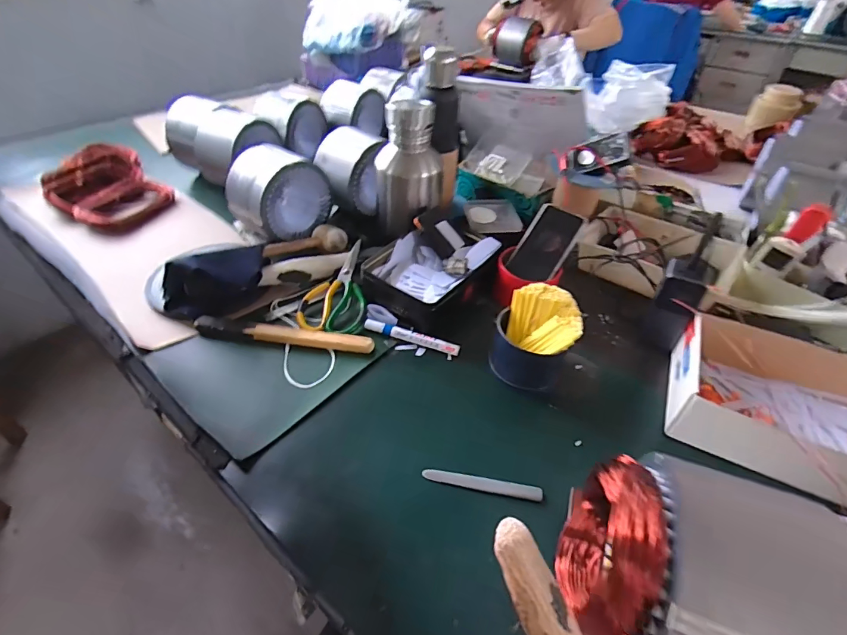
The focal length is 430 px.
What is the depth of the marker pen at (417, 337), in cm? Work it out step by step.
Edges: (365, 322), (458, 352)
Physical size parallel to the image plane ≈ 14.2 cm
Size in the image = √((458 − 365)² + (352 − 322)²) = 98 px
Distance = focal length × physical size / size in the image = 430 × 14.2 / 98 = 62.3 cm
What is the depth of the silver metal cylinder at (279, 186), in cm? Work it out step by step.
Edges: (224, 192), (331, 192)
Physical size parallel to the image plane ≈ 19.1 cm
Size in the image = 331 − 224 = 107 px
Distance = focal length × physical size / size in the image = 430 × 19.1 / 107 = 76.8 cm
